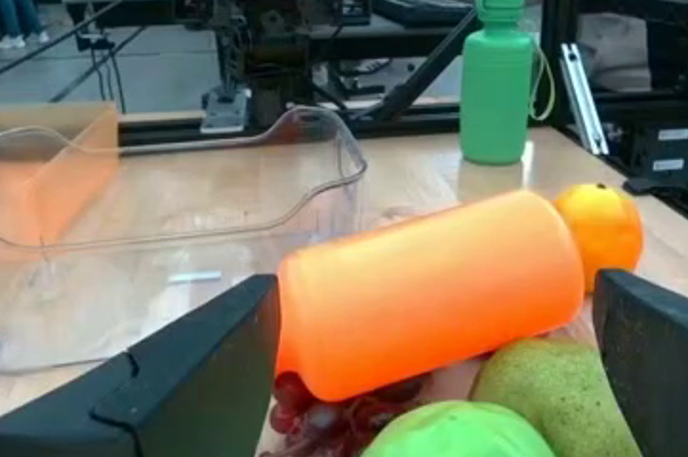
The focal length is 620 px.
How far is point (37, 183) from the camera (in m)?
0.491
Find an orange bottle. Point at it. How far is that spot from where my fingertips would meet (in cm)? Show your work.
Where the fingertips would meet: at (435, 291), depth ≈ 11.0 cm
Orange bottle: at (414, 294), depth ≈ 27.5 cm
Forward = object depth − fingertip depth = 27.5 − 11.0 = 16.5 cm
Right of the fingertips ≈ 0.6 cm
Down from the fingertips ≈ 3.0 cm
Total distance = √(forward² + right² + down²) = √(16.5² + 0.6² + 3.0²) = 16.8 cm
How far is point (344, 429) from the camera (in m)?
0.280
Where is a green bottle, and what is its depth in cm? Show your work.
Pixel: (498, 50)
Edge pixels: (464, 67), (530, 73)
Span in the image = √((530 − 464)² + (73 − 67)²) = 66 px
Actual span ≈ 6.8 cm
Distance from the camera = focal length × actual span / span in the image = 620 × 6.8 / 66 = 63.9 cm
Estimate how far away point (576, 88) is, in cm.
73.5
